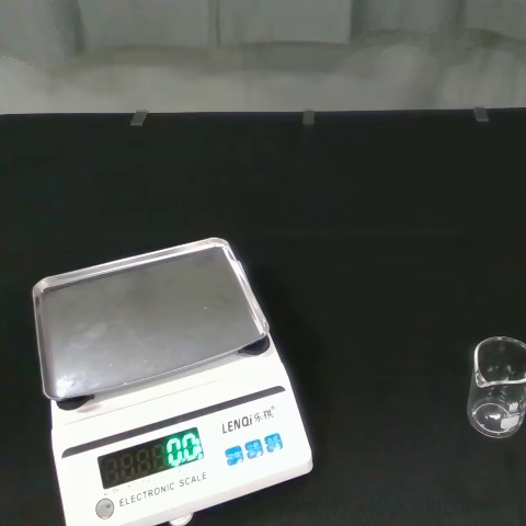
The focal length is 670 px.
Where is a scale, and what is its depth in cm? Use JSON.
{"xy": [176, 421], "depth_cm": 53.9}
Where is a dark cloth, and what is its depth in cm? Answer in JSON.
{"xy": [400, 238], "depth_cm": 80.1}
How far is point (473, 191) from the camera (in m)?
0.878
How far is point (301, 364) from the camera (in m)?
0.650
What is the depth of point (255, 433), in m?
0.541
